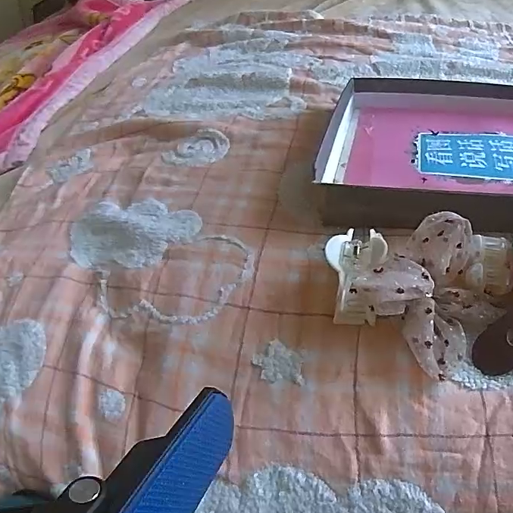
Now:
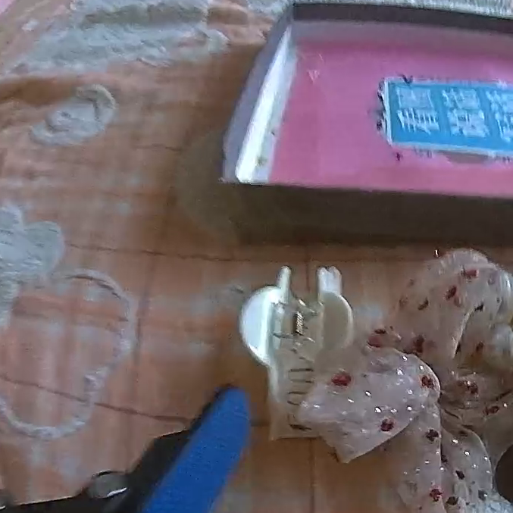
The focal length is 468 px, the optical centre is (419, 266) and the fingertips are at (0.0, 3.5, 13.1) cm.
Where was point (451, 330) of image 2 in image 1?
[442, 255]
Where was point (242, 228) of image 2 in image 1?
[324, 215]
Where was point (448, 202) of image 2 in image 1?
[453, 199]
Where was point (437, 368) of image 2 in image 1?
[432, 274]
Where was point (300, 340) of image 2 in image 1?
[358, 259]
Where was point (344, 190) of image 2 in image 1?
[386, 189]
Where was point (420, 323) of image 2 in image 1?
[423, 251]
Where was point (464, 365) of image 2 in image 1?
[452, 283]
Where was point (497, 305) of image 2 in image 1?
[473, 250]
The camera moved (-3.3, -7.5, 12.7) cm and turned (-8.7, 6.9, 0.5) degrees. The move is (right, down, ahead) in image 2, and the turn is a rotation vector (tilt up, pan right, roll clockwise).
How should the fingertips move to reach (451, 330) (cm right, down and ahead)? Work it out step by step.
In image 1: (442, 255)
Lens distortion: small
Without the rotation = (442, 255) rotated by (8.7, -6.9, -0.5) degrees = (385, 183)
Shift in y = 183 - 330 = -147 px
Pixels from centre = 183 - 266 = -83 px
Depth = (focal length * move down - pixels from centre * move ahead) / shift = (468 * (-7.5) - (-83) * 12.7) / (-147) = (-3510 - (-1054.1)) / (-147) = -2455.9 / (-147) = 16.7 cm
Right of the camera = (x - centre x) * depth / focal length = (451 - 419) * 16.7 / 468 = 1.1 cm
Down from the camera = (y - centre y) * depth / focal length = (330 - 266) * 16.7 / 468 = 2.3 cm
From the fingertips = (right, down, depth) - fingertips = (1.1, 2.3, 16.7) - (0.0, 3.5, 13.1) = (1.1, -1.2, 3.6) cm
If I closed now, would that point be between the fingertips? no
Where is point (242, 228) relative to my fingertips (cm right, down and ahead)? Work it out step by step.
In image 1: (324, 215)
Lens distortion: small
Without the rotation = (324, 215) rotated by (8.7, -6.9, -0.5) degrees = (259, 139)
Shift in y = 139 - 228 = -89 px
Pixels from centre = 139 - 266 = -127 px
Depth = (focal length * move down - pixels from centre * move ahead) / shift = (468 * (-7.5) - (-127) * 12.7) / (-89) = (-3510 - (-1612.9)) / (-89) = -1897.1 / (-89) = 21.3 cm
Right of the camera ≈ -8.5 cm
Down from the camera ≈ -1.8 cm
From the fingertips = (right, down, depth) - fingertips = (-8.5, -1.8, 21.3) - (0.0, 3.5, 13.1) = (-8.5, -5.3, 8.2) cm
If I closed now, would that point be between the fingertips? no
